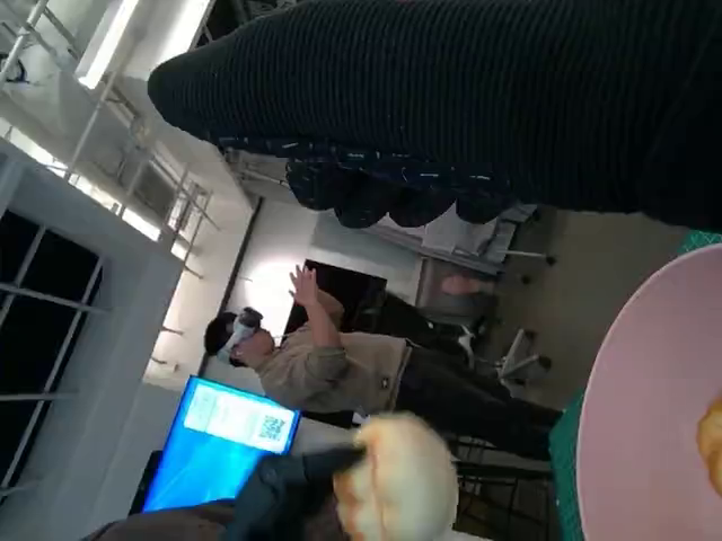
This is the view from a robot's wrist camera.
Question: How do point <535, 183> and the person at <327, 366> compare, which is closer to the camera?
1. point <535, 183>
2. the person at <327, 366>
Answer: 1

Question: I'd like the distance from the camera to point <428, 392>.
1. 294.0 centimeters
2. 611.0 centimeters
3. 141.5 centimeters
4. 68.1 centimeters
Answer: 3

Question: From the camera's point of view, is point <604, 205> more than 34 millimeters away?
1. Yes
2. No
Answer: 1

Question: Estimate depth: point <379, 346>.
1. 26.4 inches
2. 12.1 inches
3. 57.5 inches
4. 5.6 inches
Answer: 3

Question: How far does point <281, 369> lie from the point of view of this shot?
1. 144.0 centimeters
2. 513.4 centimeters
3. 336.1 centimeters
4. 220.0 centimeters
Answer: 1

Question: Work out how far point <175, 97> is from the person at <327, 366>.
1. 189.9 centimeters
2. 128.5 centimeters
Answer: 2

